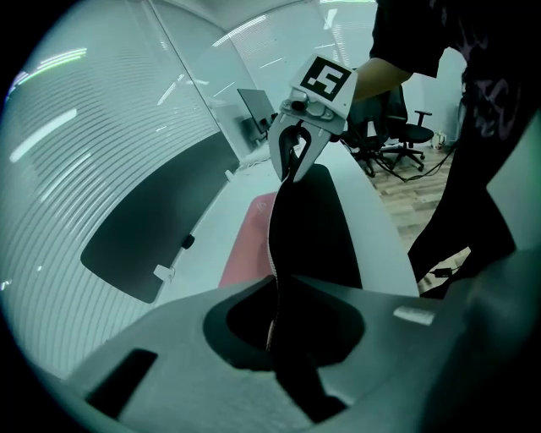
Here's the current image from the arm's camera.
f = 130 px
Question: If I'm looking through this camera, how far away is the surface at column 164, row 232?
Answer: 32.3 cm or so.

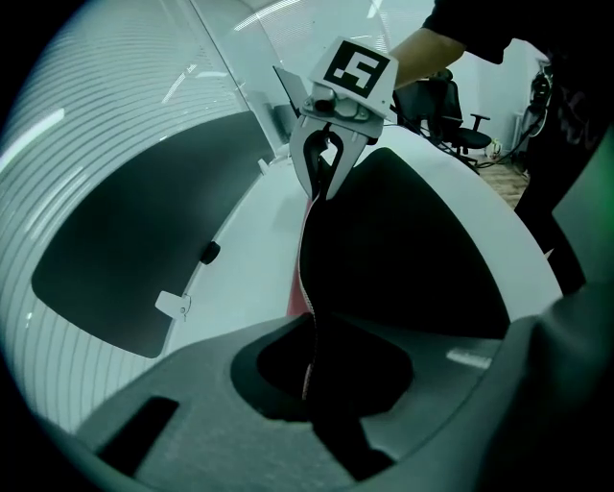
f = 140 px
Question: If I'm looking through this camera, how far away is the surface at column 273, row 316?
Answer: 15.7 cm or so.

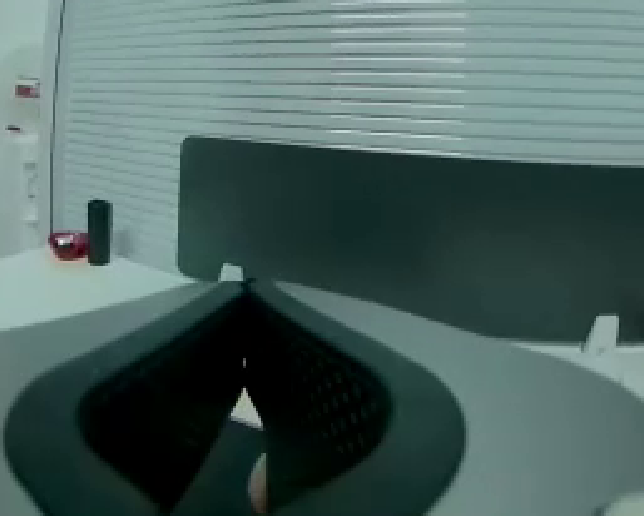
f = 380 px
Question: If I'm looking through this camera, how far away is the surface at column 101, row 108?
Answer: 61.5 cm or so.

